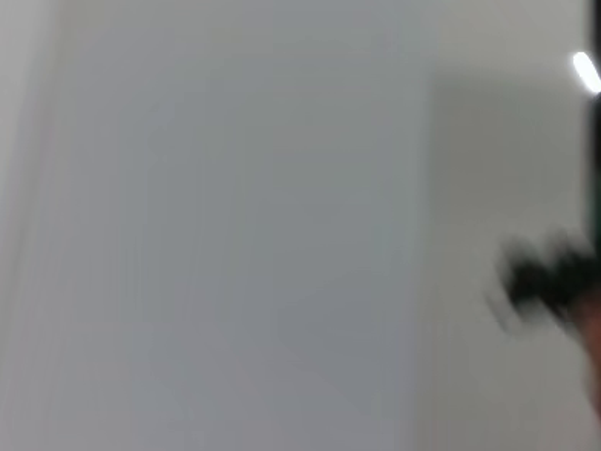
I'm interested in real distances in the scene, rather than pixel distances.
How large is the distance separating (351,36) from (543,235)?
0.840 metres

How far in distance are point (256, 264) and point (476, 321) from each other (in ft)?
2.640

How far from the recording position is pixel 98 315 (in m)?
0.826

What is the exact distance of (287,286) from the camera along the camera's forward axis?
84.4cm

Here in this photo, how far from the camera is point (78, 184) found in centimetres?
85.3

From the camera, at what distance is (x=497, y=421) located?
4.965 feet

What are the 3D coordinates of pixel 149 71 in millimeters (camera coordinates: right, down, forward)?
(-141, -145, 887)

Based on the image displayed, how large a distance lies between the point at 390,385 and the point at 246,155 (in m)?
0.249

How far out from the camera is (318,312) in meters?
0.840

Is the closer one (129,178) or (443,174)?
(129,178)

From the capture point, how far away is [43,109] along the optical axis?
85.9 centimetres

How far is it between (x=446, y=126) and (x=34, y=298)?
1.027 meters

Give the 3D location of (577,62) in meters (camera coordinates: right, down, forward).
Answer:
(0.527, -0.312, 1.751)

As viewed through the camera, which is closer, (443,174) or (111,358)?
(111,358)

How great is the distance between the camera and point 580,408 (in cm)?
153.4

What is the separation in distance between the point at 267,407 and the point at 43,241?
24.4 centimetres

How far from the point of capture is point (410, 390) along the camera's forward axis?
831mm

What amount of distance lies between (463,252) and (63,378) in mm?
937

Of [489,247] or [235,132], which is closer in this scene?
[235,132]

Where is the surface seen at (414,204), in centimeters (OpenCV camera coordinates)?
(10.7, -1.9, 87.0)

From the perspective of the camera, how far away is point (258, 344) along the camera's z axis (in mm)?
829
